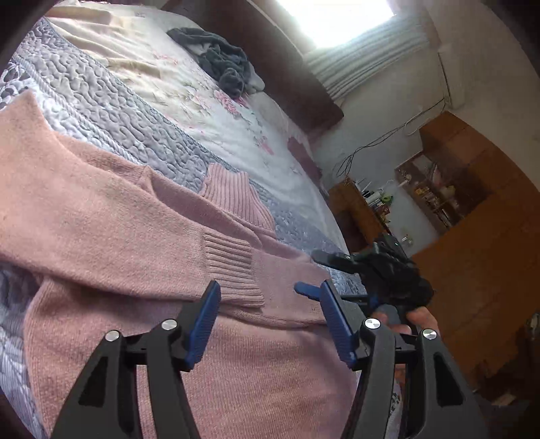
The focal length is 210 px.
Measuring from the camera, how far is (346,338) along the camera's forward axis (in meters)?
0.074

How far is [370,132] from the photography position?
186.6 centimetres

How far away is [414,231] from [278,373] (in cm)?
249.9

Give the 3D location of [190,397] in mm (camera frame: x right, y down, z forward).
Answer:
(-60, 127, 110)

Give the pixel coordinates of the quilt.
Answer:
(101, 98)

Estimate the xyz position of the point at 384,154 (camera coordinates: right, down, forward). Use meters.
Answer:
(1.380, -0.904, 2.114)

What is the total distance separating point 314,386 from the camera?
8.03 inches

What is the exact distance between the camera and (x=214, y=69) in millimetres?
708

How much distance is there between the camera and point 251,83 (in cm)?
104.3

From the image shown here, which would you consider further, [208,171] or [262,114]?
[262,114]

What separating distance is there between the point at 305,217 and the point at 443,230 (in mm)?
2042

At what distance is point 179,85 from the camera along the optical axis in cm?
43.5

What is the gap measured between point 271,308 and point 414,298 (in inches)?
7.31

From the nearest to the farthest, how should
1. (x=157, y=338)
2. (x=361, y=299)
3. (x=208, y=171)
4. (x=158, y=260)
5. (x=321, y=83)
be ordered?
(x=157, y=338) → (x=158, y=260) → (x=361, y=299) → (x=208, y=171) → (x=321, y=83)

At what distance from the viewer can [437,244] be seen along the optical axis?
1.310m

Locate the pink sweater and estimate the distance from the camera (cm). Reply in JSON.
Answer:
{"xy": [141, 216], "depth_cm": 17.0}

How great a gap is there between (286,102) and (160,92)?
1.359 metres

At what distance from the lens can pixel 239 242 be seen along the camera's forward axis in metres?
0.283

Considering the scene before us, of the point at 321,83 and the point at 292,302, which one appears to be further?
the point at 321,83
